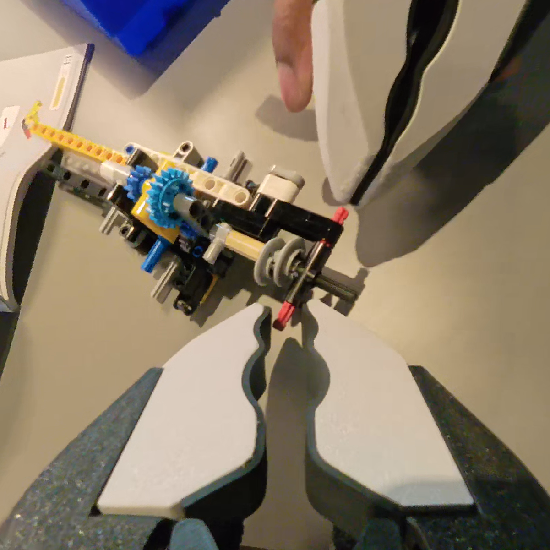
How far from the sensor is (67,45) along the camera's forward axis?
11.91 inches

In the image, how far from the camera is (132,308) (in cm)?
20.0

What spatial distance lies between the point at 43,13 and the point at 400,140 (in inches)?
13.11

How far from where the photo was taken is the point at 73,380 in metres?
0.19

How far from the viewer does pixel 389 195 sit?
0.579ft

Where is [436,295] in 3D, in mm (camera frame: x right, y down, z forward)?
(68, 10, 152)

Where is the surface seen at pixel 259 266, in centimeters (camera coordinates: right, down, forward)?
(-0.5, -0.2, 13.7)

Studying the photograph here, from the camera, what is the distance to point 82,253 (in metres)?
0.23

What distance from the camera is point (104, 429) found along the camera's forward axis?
0.07 meters

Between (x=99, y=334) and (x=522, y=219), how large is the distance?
20.9 cm

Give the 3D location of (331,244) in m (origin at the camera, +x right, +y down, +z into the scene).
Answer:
(0.021, -0.010, 0.138)

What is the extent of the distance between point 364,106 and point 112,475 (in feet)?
0.39

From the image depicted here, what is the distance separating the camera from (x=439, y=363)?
0.14 metres

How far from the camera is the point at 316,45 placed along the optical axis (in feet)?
0.40

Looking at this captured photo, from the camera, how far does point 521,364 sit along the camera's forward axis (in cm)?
13.2

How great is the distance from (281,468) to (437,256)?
112 mm

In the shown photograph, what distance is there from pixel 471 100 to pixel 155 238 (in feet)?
0.45

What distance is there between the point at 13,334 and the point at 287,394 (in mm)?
172
